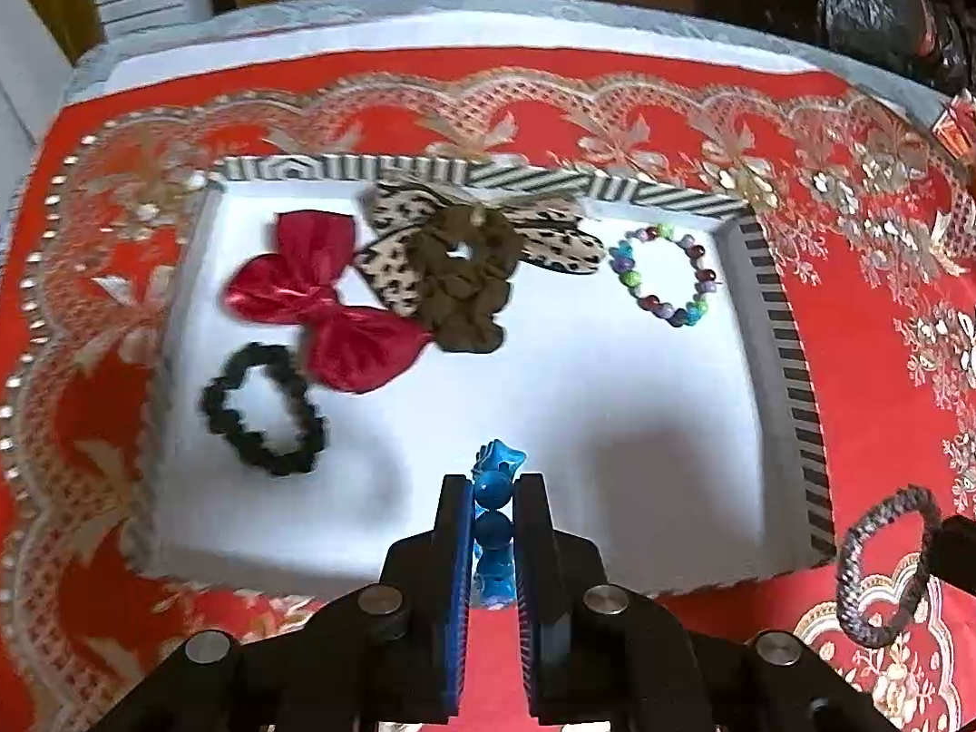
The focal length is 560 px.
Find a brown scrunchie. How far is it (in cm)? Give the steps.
Position in the image: (461, 293)
Opposite edges: (415, 267), (510, 288)
Span in the image = sqrt((510 - 415)**2 + (288 - 267)**2) = 97 px
Real span ~ 5.1 cm
Depth = focal length * real span / span in the image = 560 * 5.1 / 97 = 29.4 cm
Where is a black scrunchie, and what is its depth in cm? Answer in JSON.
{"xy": [275, 358], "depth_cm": 25.6}
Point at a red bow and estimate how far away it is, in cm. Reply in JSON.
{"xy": [360, 350], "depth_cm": 26.4}
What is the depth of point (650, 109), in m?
0.41
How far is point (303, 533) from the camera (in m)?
0.23
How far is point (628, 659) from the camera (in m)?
0.07
